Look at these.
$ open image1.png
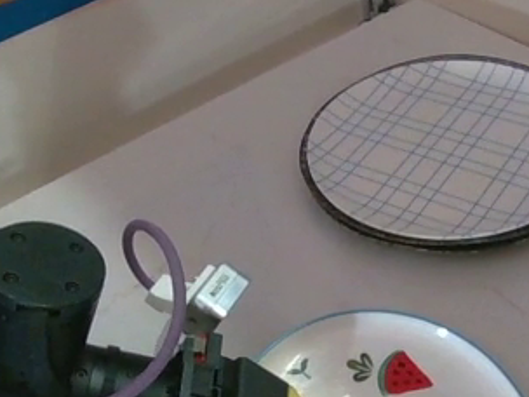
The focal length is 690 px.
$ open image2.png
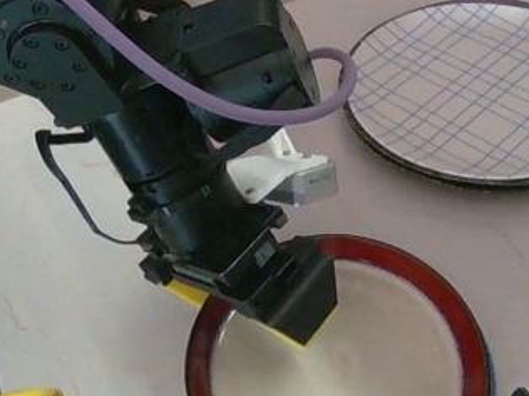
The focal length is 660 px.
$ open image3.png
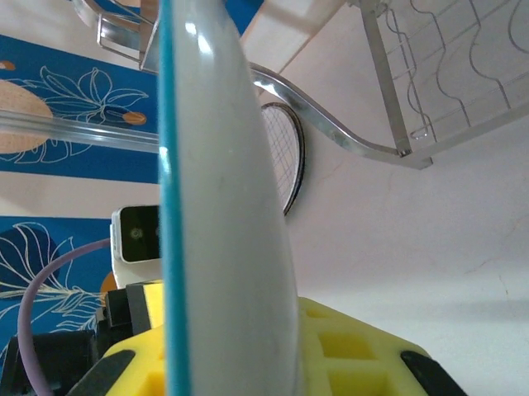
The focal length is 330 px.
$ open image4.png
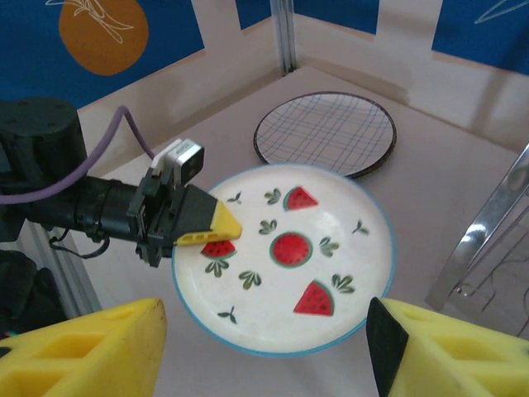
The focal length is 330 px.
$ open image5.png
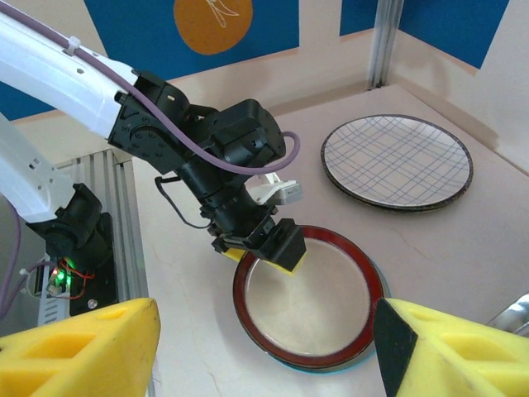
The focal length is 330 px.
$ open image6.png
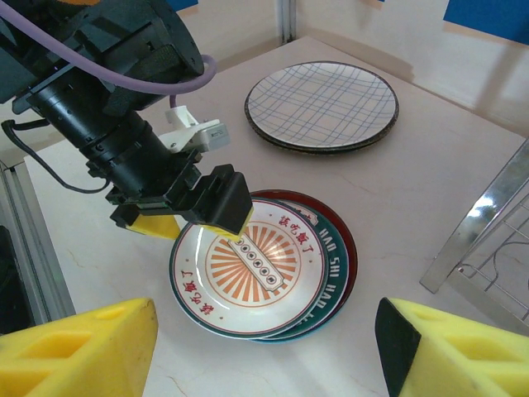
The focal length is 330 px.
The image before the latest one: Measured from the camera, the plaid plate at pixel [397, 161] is 60.3 centimeters away.
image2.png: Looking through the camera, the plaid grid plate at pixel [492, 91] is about 60.6 centimeters away.
